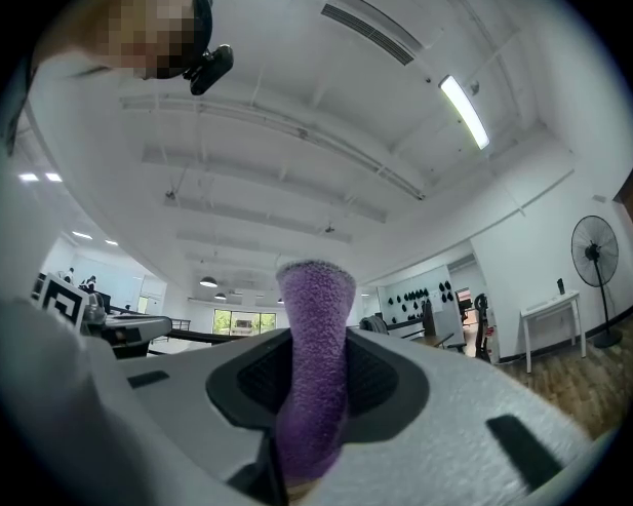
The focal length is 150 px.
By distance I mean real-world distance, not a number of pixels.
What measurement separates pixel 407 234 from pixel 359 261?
5.715 ft

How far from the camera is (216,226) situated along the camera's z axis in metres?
4.078

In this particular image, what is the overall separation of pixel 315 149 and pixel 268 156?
2.728 feet

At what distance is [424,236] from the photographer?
2.929 metres

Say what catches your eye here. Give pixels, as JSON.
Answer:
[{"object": "fuzzy roll", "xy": [318, 302]}]

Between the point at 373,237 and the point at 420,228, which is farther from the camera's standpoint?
the point at 373,237

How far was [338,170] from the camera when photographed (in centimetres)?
271.0

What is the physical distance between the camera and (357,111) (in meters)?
1.646

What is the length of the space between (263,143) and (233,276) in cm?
588.6

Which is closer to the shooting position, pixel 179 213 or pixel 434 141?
pixel 434 141

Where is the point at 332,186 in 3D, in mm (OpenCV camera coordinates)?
(345, -1405, 3081)

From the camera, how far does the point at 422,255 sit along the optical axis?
9.574 ft

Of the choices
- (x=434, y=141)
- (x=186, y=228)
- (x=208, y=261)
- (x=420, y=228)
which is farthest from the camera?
(x=208, y=261)

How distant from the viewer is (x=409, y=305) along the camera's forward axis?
4.844 metres

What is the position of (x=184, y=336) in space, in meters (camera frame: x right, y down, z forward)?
(-1.194, 0.755, 1.041)

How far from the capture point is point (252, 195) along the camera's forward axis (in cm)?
326.2

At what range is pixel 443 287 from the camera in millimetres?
3927

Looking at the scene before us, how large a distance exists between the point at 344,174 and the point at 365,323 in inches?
103.21
